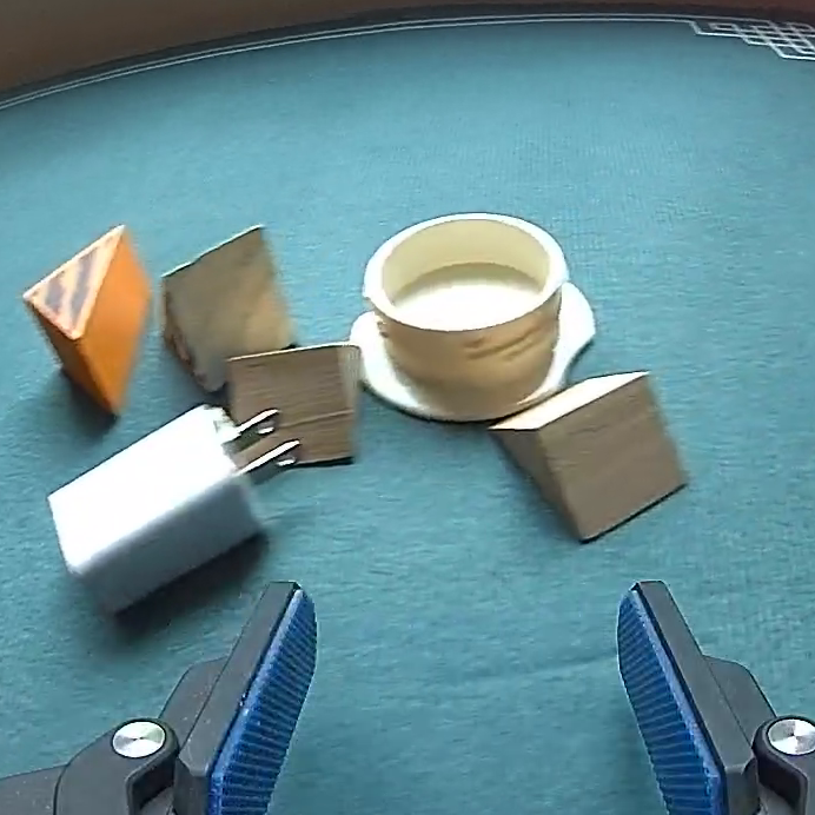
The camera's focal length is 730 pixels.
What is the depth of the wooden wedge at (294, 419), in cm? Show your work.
Real size ≈ 2.7 cm
Opposite edges: (294, 346), (294, 463)
Size in pixels = 463 − 346 = 117 px
Distance = focal length × real size ÷ size in pixels = 730 × 2.7 ÷ 117 = 16.8 cm
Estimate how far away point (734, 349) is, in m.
0.18
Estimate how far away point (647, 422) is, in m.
0.15
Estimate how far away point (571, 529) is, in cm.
15.0
